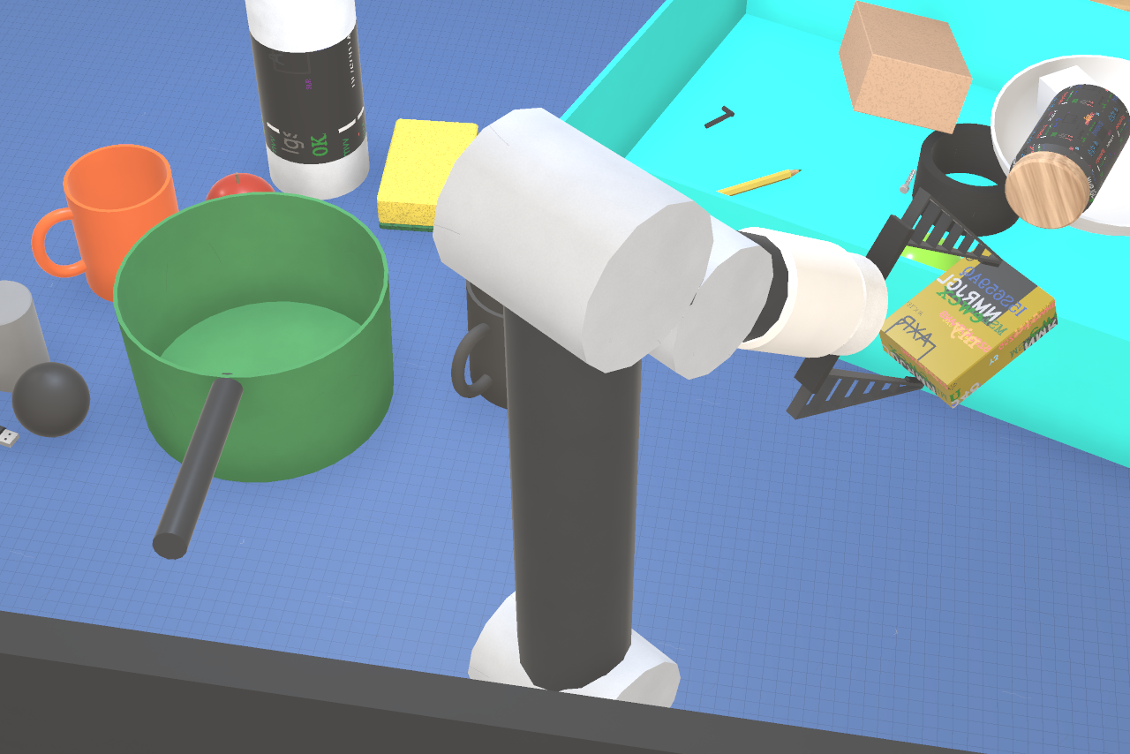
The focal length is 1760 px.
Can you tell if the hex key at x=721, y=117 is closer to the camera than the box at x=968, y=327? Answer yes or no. no
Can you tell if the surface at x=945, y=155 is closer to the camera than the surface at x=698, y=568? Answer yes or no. no
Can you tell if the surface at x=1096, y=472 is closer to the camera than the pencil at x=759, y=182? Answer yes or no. yes
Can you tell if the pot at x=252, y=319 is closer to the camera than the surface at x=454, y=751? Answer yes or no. no
